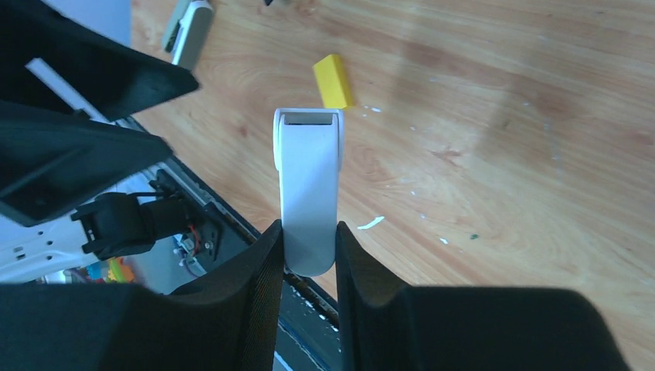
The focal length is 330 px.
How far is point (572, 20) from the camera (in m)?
0.195
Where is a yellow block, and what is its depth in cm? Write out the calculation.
Position in the image: (328, 69)
Endpoints: (318, 87), (346, 79)
Span in the image = sqrt((346 - 318)^2 + (87 - 79)^2) = 29 px
Physical span: about 2.8 cm
Distance = focal length * physical span / span in the image = 330 * 2.8 / 29 = 31.9 cm
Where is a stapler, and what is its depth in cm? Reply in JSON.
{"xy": [189, 23], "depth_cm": 41.2}
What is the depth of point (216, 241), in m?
0.504
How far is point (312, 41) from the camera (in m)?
0.325
